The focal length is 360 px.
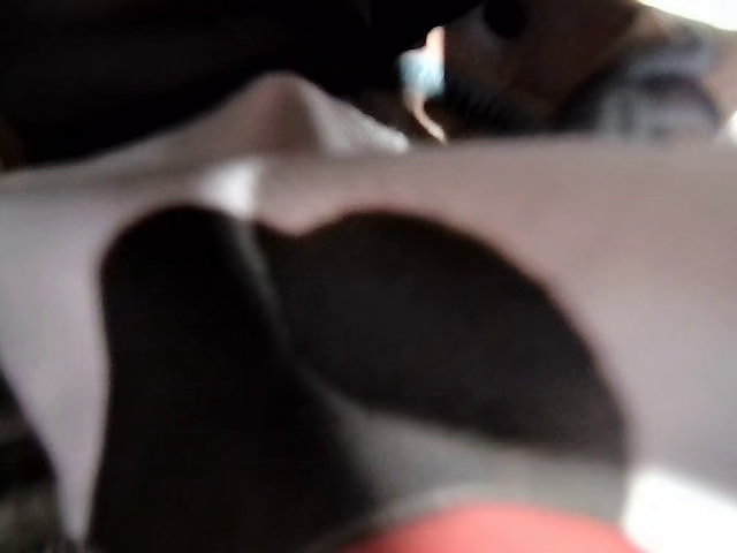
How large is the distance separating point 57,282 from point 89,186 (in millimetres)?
19

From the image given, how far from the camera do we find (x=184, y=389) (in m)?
0.059

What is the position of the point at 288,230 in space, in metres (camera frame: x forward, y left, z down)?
(0.059, 0.010, -0.010)

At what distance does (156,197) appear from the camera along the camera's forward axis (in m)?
0.064

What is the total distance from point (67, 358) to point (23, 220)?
2.8 cm

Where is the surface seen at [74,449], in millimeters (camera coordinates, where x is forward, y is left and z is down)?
(64, 49, 28)

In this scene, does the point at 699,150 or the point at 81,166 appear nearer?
the point at 699,150

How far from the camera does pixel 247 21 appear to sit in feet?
0.355

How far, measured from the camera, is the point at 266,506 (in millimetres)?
53

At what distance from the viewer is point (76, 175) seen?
0.072m

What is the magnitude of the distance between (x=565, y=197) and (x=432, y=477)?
4.3 cm

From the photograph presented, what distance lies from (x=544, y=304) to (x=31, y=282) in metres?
0.086

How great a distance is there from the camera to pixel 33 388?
0.217 ft

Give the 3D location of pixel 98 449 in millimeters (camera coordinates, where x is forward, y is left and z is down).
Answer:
(63, 44, 27)

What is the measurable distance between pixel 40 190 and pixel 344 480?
78 mm

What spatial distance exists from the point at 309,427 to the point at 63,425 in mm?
47

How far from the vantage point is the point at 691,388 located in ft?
0.165

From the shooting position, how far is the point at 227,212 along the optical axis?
0.061 meters

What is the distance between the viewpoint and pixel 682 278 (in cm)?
5.3
